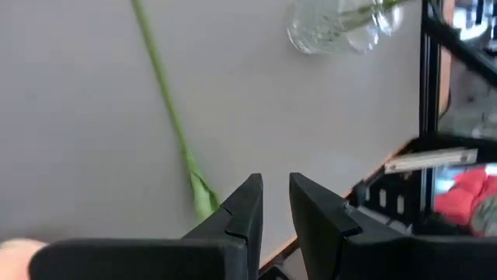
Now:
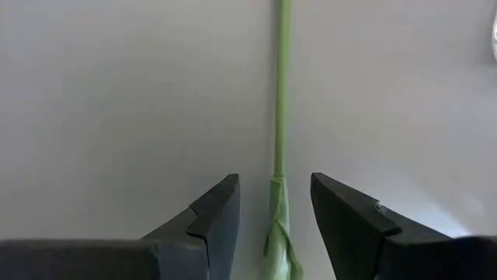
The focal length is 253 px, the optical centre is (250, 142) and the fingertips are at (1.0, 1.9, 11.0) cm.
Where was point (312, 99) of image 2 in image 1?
[191, 101]
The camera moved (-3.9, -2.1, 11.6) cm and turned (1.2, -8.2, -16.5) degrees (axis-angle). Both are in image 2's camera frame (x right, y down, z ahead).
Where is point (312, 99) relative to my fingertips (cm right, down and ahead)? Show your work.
Same point in image 1: (191, 101)
Lens distortion: small
Corrected for the turn = (191, 101) rotated by (-1.2, 8.2, 16.5) degrees = (241, 97)
Parallax in x = 241 - 312 = -71 px
Pixels from centre = 241 - 250 = -9 px
Depth = (focal length · move right - pixels from centre · move ahead) / parallax = (253 · (-3.9) - (-9) · 11.6) / (-71) = (-986.7 - (-104.4)) / (-71) = -882.3 / (-71) = 12.4 cm
Right of the camera = (x - centre x) · depth / focal length = (312 - 250) · 12.4 / 253 = 3.0 cm
Down from the camera = (y - centre y) · depth / focal length = (99 - 142) · 12.4 / 253 = -2.1 cm
Offset = (right, down, depth) - fingertips = (3.0, -2.1, 12.4) - (1.0, 1.9, 11.0) = (2.0, -4.0, 1.4) cm
Between the fingers? no
